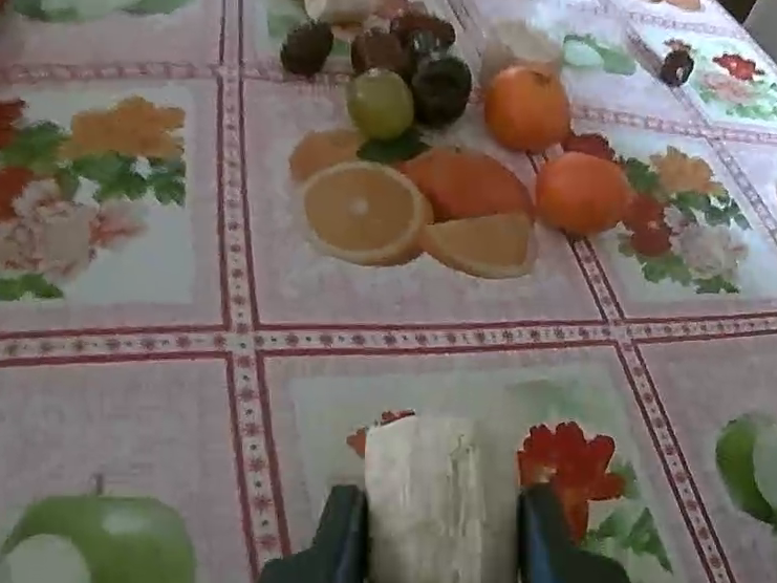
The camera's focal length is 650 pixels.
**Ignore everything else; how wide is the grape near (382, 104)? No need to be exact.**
1 inch

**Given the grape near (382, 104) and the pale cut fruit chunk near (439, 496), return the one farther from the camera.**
the grape

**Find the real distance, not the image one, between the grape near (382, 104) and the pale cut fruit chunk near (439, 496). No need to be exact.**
6 inches

